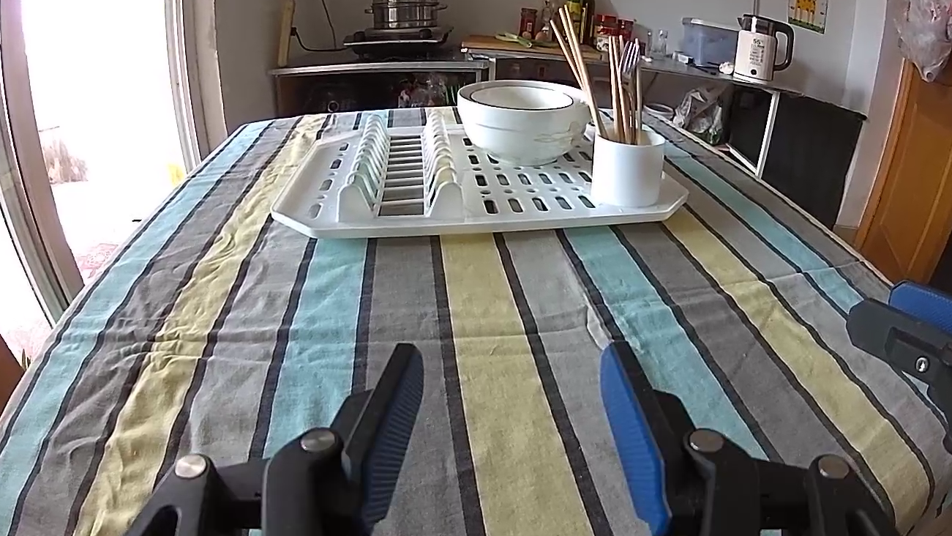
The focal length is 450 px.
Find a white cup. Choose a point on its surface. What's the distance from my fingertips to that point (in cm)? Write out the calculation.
Where the fingertips would meet: pixel (507, 354), depth ≈ 13.1 cm
White cup: pixel (627, 171), depth ≈ 39.2 cm
Ahead = object depth - fingertip depth = 39.2 - 13.1 = 26.1 cm
Right of the fingertips ≈ 10.7 cm
Down from the fingertips ≈ -9.3 cm
Distance = √(ahead² + right² + down²) = √(26.1² + 10.7² + (-9.3)²) = 29.7 cm
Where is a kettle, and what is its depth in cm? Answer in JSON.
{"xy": [757, 45], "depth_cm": 125.5}
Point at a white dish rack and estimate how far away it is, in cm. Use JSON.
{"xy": [375, 181], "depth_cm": 42.3}
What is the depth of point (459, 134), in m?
0.594
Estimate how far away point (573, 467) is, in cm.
18.8
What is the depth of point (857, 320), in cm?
13.1
